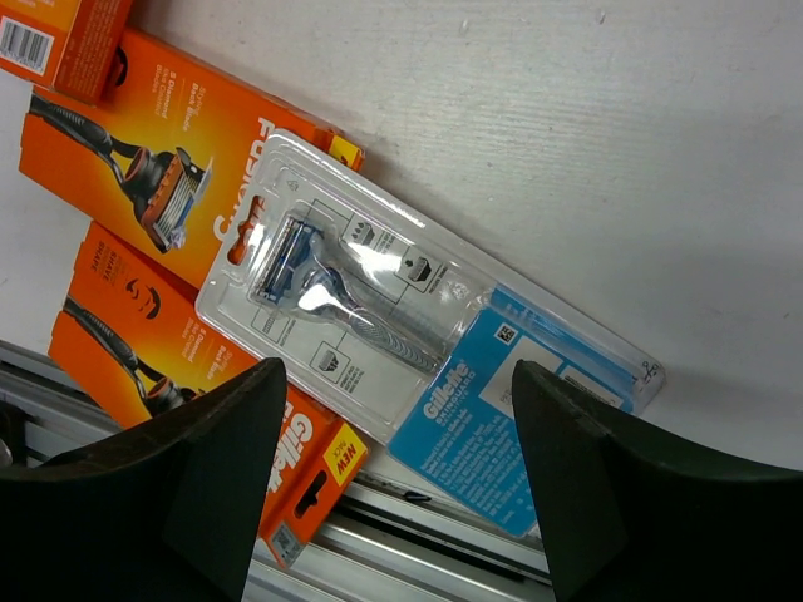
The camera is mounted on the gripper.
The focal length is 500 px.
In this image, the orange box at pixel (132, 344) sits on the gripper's left.
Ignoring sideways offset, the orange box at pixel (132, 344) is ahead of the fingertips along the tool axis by 7.4cm.
